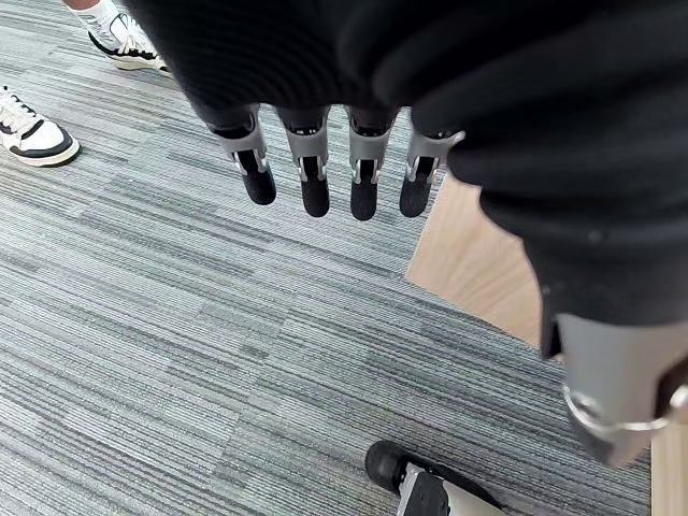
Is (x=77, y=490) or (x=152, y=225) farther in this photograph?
(x=152, y=225)

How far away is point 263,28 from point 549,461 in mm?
598

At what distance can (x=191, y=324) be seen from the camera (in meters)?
0.546

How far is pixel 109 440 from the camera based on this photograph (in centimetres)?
46.4

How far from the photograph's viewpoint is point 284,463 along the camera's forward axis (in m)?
0.458

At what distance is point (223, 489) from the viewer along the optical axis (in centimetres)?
44.2

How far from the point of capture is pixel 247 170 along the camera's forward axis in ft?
0.449

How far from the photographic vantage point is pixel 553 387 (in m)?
0.512

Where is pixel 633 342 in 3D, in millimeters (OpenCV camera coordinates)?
(42, 12, 50)

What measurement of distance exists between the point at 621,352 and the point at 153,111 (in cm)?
99.8

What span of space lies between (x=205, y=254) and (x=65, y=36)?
91.6 centimetres

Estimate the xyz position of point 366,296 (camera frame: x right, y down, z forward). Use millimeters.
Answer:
(21, 52, 577)

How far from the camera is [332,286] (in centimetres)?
58.6

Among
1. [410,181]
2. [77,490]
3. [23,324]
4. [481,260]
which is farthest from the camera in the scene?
[23,324]

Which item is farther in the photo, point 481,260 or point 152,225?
point 152,225

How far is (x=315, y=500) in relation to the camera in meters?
0.440

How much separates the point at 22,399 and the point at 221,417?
30.3 cm

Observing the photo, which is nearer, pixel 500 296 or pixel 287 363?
pixel 500 296

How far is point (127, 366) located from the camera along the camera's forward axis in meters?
0.512

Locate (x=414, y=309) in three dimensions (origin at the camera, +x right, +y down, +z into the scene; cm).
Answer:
(10.4, 7.4, 56.7)

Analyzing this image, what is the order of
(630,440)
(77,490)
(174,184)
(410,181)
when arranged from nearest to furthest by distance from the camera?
1. (630,440)
2. (410,181)
3. (77,490)
4. (174,184)

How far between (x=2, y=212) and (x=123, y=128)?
29.6 centimetres

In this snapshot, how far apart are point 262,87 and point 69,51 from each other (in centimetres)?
127.2
